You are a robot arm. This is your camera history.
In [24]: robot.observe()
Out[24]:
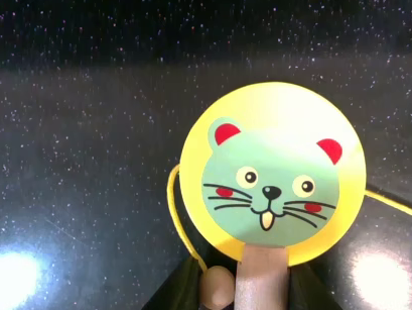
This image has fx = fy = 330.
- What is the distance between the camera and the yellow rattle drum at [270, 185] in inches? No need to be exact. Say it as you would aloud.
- three inches
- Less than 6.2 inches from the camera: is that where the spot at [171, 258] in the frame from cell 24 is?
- yes
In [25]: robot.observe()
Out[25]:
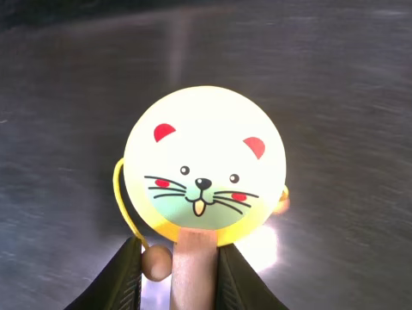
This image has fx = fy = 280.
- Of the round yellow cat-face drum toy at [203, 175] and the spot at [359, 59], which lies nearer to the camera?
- the round yellow cat-face drum toy at [203, 175]
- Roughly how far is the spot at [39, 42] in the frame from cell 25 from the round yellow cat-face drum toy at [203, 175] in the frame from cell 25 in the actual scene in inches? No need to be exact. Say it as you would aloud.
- five inches
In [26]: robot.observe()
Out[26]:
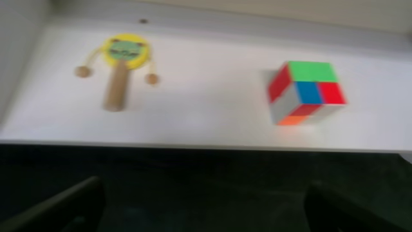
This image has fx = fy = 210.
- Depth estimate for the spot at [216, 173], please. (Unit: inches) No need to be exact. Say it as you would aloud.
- eleven inches
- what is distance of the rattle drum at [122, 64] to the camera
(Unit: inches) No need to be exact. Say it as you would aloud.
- nine inches
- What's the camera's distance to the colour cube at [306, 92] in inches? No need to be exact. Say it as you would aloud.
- eight inches
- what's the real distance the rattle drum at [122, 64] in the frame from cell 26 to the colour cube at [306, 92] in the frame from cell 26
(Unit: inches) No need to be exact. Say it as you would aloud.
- seven inches
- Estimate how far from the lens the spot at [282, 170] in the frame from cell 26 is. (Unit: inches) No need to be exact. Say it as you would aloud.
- twelve inches
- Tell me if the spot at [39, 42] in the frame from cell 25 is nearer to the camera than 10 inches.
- yes
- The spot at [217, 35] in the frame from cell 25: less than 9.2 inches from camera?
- yes
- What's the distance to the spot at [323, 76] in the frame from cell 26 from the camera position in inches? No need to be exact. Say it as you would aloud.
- eight inches
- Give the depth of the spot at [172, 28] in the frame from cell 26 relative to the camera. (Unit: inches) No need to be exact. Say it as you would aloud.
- ten inches
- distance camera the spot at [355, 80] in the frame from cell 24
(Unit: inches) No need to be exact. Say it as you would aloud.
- four inches
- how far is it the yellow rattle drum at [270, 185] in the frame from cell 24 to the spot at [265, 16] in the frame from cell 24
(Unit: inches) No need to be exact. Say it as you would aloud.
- two inches
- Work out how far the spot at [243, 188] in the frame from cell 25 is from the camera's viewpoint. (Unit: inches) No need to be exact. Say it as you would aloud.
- three inches
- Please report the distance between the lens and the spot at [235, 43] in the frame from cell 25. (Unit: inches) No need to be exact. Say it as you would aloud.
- seven inches
